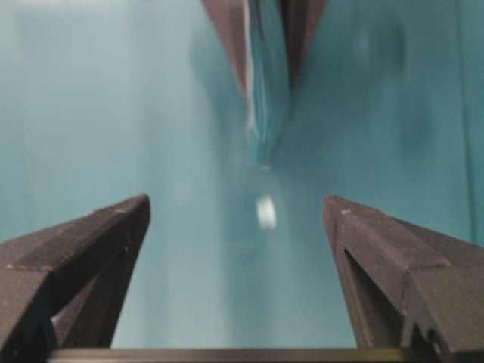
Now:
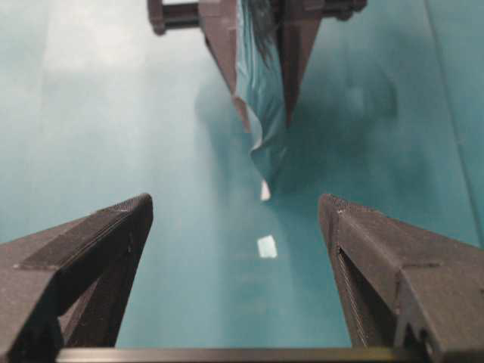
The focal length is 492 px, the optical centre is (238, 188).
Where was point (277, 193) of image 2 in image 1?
[278, 157]
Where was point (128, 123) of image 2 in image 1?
[118, 75]
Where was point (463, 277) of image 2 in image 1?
on the gripper
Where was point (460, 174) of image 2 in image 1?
[462, 137]
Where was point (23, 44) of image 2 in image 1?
out of view
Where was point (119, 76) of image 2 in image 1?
[101, 15]
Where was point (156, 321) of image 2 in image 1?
[162, 281]
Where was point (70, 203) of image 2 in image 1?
[66, 164]
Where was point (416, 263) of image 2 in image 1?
on the gripper
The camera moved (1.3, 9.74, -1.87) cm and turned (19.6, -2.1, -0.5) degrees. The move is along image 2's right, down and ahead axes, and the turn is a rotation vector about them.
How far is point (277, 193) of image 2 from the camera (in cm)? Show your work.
Same point in image 1: (278, 157)
Lens distortion: small
Without the rotation = (278, 157) rotated by (-19.6, 2.1, 0.5) degrees = (298, 330)
Shift in y = 330 - 193 = 137 px
Pixels from centre = 330 - 188 = 142 px
Depth = (focal length × move down - pixels from centre × move ahead) / shift = (492 × 9.74 - 142 × (-1.87)) / 137 = (4792.08 - (-265.54)) / 137 = 5057.62 / 137 = 36.9 cm
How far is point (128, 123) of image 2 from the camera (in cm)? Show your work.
Same point in image 1: (118, 75)
Lens distortion: small
Without the rotation = (118, 75) rotated by (-19.6, 2.1, 0.5) degrees = (139, 245)
Shift in y = 245 - 123 = 122 px
Pixels from centre = 245 - 188 = 57 px
Depth = (focal length × move down - pixels from centre × move ahead) / shift = (492 × 9.74 - 57 × (-1.87)) / 122 = (4792.08 - (-106.59)) / 122 = 4898.67 / 122 = 40.2 cm
